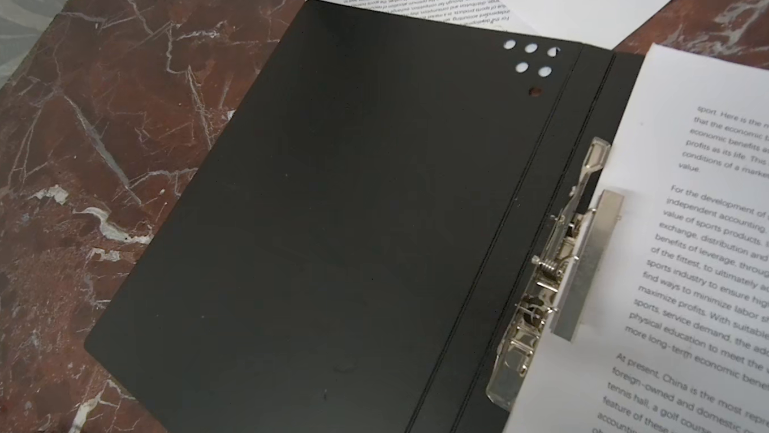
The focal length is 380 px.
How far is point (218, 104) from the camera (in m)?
0.323
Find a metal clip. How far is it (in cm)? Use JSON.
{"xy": [554, 265], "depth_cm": 19.0}
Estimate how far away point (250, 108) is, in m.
0.306
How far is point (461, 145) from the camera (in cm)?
23.8
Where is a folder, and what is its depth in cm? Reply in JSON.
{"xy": [380, 237], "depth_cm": 23.1}
